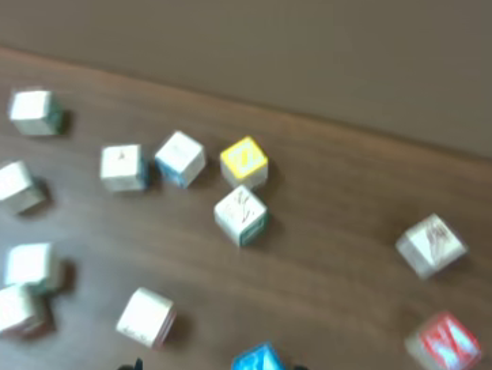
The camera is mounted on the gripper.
To push the pale cube near (12, 188) off the nearer of the photo's left and right edges, which side of it do I poke, right or left? Right.
Which one, the horse cube near (430, 246) or the pale cube near (12, 188), is not the rightmost of the two? The pale cube.
If a curtain were drawn across the photo starting from the right edge, would the horse cube near (430, 246) be hidden before the centre is? Yes.
